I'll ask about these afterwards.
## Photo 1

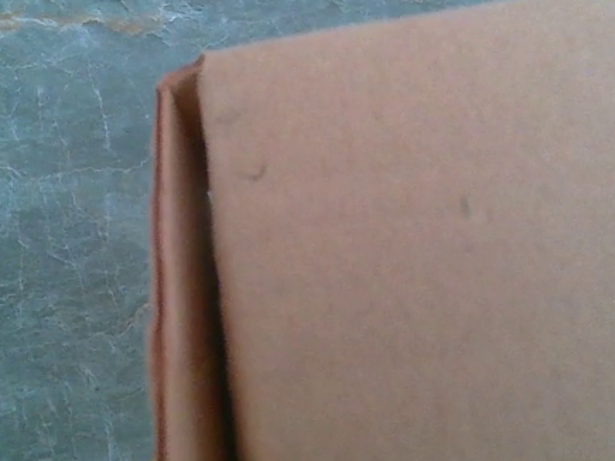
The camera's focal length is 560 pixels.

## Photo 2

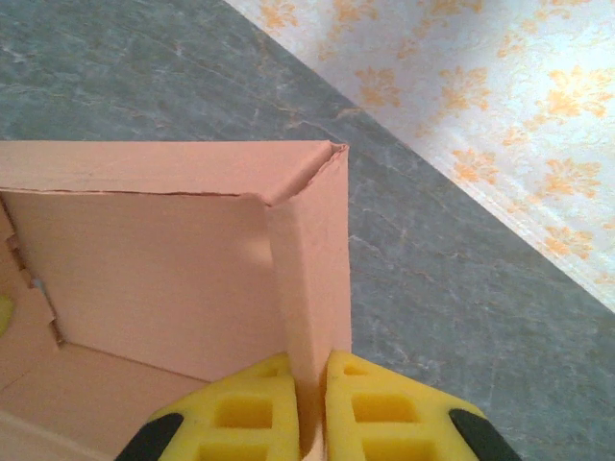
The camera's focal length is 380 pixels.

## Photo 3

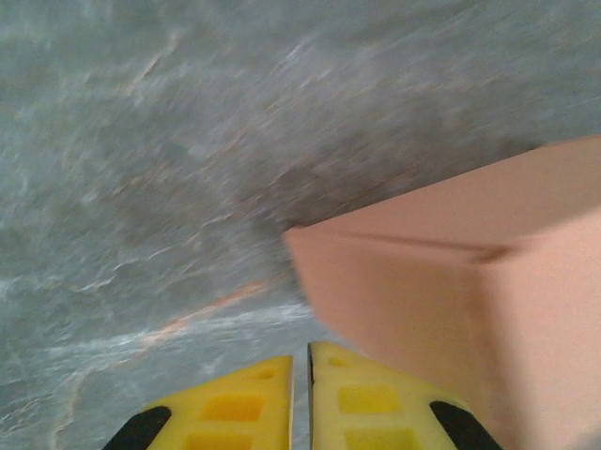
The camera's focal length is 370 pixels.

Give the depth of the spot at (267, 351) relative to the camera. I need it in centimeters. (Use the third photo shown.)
Its depth is about 16.2cm.
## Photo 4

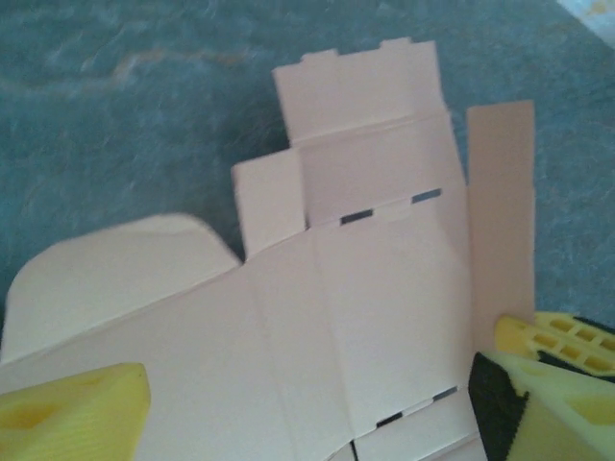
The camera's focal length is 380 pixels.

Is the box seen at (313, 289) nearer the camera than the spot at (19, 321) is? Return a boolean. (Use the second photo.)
true
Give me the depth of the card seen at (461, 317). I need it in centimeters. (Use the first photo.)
5.0cm from the camera.
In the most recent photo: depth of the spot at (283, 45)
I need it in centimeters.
Somewhere near 25.7cm.
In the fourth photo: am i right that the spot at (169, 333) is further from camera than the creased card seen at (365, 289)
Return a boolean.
false
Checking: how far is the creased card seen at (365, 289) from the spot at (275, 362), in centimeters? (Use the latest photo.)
Around 6.6cm, point to point.
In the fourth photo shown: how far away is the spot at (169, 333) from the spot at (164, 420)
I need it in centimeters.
The distance is about 4.3cm.
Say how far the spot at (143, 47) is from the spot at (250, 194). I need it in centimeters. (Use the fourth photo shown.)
roughly 11.2cm
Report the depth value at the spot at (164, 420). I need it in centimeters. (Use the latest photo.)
Maybe 18.5cm.
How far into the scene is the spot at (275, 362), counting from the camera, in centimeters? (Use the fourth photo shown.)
21.0cm, roughly.
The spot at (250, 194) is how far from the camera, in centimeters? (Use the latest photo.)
It's 17.5cm away.
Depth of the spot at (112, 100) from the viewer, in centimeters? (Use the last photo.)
Somewhere near 19.7cm.
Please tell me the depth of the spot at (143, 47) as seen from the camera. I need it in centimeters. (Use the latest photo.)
20.8cm or so.
